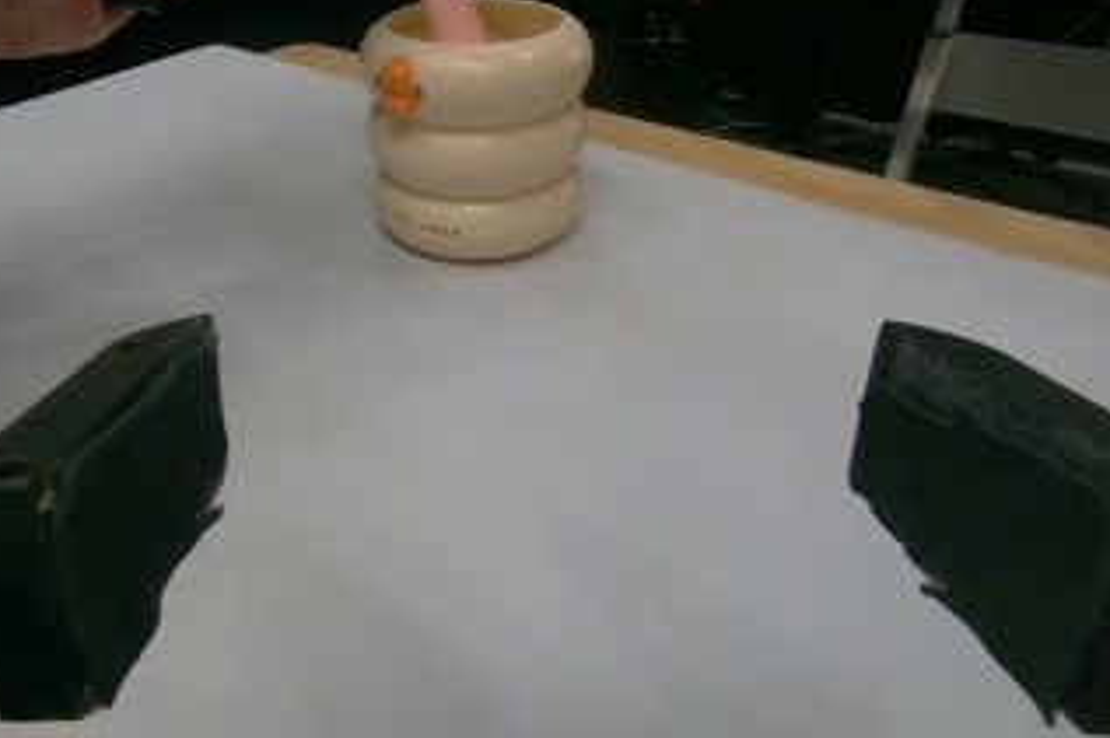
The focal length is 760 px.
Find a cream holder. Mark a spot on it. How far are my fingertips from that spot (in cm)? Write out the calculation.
Where the fingertips would meet: at (521, 362), depth ≈ 11.2 cm
Cream holder: at (481, 110), depth ≈ 30.5 cm
Forward = object depth − fingertip depth = 30.5 − 11.2 = 19.3 cm
Right of the fingertips ≈ -0.1 cm
Down from the fingertips ≈ -9.0 cm
Distance = √(forward² + right² + down²) = √(19.3² + (-0.1)² + (-9.0)²) = 21.3 cm
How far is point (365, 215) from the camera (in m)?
0.396
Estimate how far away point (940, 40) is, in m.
1.414
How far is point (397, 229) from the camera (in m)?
0.354
